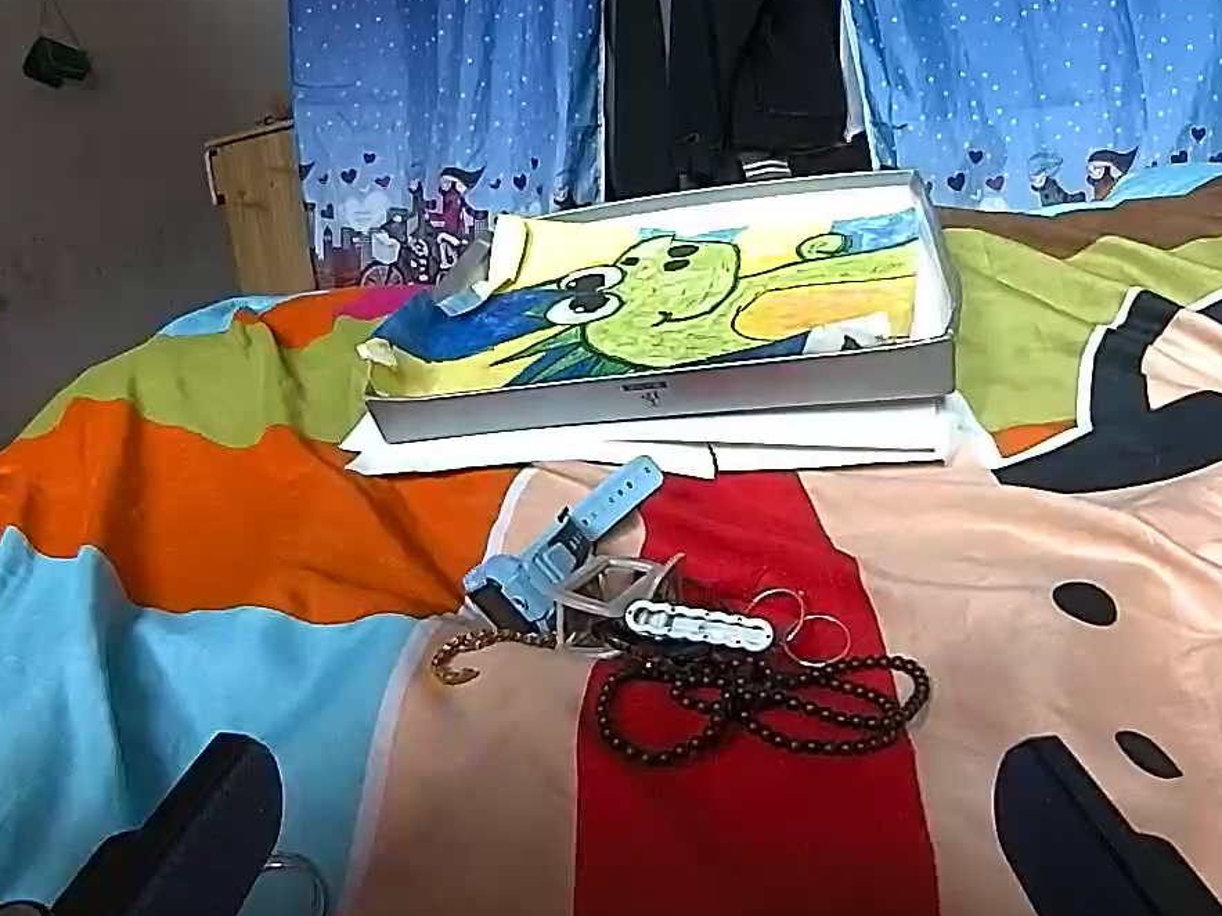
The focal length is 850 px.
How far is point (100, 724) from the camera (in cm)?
29.0
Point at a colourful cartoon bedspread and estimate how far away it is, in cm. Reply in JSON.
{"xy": [1208, 714], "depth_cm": 25.9}
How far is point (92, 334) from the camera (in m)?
2.065
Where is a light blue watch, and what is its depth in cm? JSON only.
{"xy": [565, 544], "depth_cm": 39.8}
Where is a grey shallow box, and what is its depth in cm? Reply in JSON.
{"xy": [655, 408], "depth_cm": 46.3}
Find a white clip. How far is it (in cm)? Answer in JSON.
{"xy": [699, 627], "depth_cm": 33.4}
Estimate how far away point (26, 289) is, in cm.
182.5
